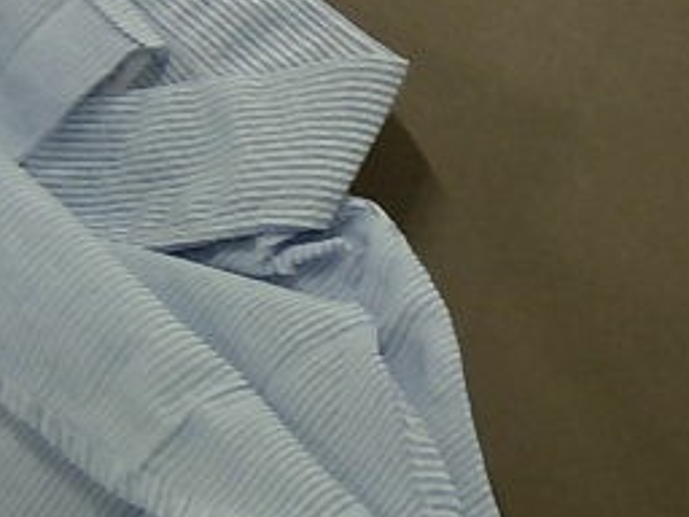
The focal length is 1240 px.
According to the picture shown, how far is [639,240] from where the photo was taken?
30.1cm

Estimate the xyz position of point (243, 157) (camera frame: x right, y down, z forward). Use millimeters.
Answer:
(-23, -23, 296)

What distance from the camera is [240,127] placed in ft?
0.979

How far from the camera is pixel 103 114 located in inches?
11.87

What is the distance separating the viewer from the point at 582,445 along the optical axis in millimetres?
290

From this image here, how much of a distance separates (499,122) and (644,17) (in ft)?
0.147

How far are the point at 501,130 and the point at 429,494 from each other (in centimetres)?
11.7

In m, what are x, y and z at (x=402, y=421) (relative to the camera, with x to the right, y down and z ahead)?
(0.012, 0.033, 0.250)

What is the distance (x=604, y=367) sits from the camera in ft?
0.965

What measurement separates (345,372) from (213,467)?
3.4cm

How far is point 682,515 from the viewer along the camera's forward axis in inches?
10.96

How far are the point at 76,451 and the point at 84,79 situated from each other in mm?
88

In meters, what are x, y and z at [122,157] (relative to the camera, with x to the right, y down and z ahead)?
(-0.051, -0.023, 0.299)

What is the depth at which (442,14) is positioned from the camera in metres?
0.334

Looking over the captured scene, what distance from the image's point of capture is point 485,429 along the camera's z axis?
0.297m

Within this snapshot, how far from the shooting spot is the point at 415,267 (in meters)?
0.283
